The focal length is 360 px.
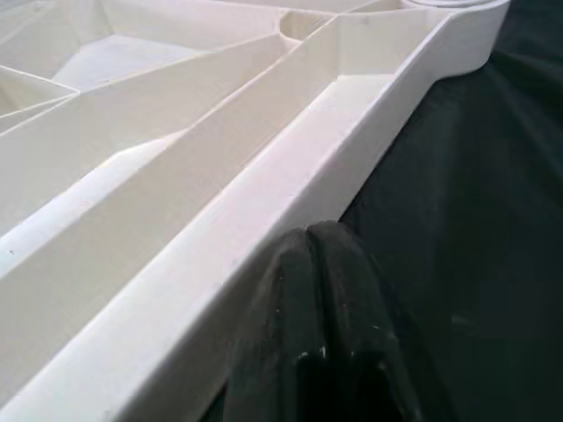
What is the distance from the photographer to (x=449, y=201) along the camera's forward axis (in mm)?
136

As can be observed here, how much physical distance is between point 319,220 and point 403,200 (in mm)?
43

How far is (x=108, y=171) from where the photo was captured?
0.155 meters

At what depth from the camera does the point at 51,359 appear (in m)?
0.100

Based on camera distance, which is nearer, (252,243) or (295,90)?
(252,243)

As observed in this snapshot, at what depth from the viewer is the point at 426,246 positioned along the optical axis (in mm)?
123

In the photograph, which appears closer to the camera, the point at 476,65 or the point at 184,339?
the point at 184,339

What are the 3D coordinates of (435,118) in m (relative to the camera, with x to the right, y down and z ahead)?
(0.074, -0.045, 0.173)

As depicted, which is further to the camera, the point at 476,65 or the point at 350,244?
the point at 476,65

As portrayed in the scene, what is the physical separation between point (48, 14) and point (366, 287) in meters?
0.267

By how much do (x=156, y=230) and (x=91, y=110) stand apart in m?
0.069

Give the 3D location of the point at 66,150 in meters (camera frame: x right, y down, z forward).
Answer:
(-0.088, -0.025, 0.145)

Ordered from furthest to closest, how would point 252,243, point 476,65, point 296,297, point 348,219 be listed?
point 476,65 > point 348,219 > point 252,243 > point 296,297

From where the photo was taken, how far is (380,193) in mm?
140

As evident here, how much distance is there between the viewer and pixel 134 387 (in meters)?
0.066

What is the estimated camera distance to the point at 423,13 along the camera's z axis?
0.168 metres

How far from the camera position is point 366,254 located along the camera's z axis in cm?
7.6

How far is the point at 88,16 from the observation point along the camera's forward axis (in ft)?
0.791

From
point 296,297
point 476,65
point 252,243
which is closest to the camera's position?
point 296,297

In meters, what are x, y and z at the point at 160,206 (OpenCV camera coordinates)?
(-0.038, -0.001, 0.114)

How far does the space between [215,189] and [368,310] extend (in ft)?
0.287

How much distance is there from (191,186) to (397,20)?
131 mm

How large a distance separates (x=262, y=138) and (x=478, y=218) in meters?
0.089
